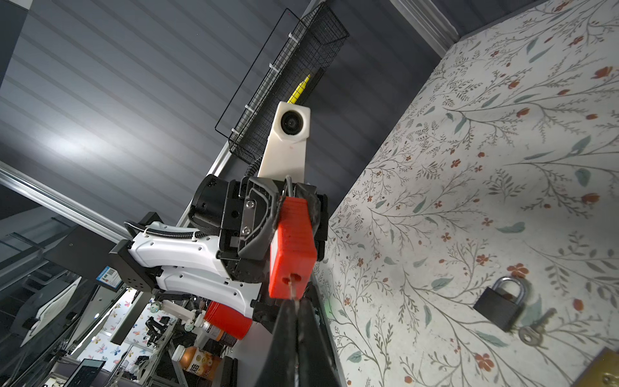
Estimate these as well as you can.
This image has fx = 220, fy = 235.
Let me check the distance from the spot at <233, 54> to the spot at <260, 236>.
A: 13.9 inches
B: 23.9 inches
=> B
What's the distance to the spot at <233, 54> from the camera position?
A: 49.5 inches
B: 23.6 inches
C: 11.3 inches
=> B
How much larger is the depth of the spot at <153, 110> than that of the spot at <284, 223>?
A: 37.8 inches
B: 19.2 inches
C: 9.8 inches
=> B
between the spot at <260, 236> and the spot at <248, 358> which is further from camera
A: the spot at <260, 236>
B: the spot at <248, 358>
=> B
Length of the straight line joining the spot at <550, 269> and the spot at <458, 284>?
A: 5.9 inches
B: 2.0 inches
C: 3.4 inches
=> C
how far is the spot at <248, 358> from the spot at <284, 223> in real life
A: 28.3 inches
B: 55.6 inches
C: 14.4 inches
D: 109.1 inches
=> A
Estimate the distance from the camera to the spot at <458, 284>.
A: 10.9 inches
B: 6.7 inches
=> A
